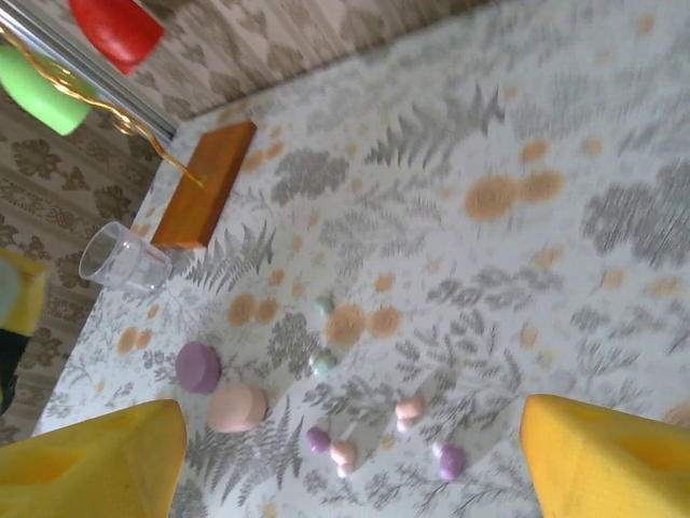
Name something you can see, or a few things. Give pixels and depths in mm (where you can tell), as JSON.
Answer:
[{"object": "clear glass tumbler", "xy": [124, 259]}, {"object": "tiny glossy plastic earbuds", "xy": [408, 408], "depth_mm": 310}, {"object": "lilac oval case", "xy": [198, 367], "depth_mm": 438}, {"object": "pink oval case", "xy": [237, 408], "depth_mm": 383}]

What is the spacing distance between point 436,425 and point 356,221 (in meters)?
0.220

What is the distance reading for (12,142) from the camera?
2.197 ft

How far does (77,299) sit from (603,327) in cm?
79.5

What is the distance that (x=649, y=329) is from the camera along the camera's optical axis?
26.3 cm

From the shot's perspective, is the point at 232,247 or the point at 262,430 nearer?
the point at 262,430

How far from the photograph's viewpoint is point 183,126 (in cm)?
81.5

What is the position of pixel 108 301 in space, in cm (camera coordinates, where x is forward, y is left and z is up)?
(66.1, 37.9, -6.8)

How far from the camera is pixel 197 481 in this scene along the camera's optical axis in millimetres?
402

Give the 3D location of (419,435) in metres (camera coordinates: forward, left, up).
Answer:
(0.310, -0.053, -0.131)

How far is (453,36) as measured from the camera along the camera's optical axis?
498mm

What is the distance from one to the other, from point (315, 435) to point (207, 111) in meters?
0.674

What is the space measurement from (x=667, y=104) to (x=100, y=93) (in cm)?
85.2

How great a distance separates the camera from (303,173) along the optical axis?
534 mm

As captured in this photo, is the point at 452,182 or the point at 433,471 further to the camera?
the point at 452,182

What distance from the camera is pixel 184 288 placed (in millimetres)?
562

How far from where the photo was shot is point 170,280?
589 mm

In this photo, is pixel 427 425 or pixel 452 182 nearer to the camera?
pixel 427 425
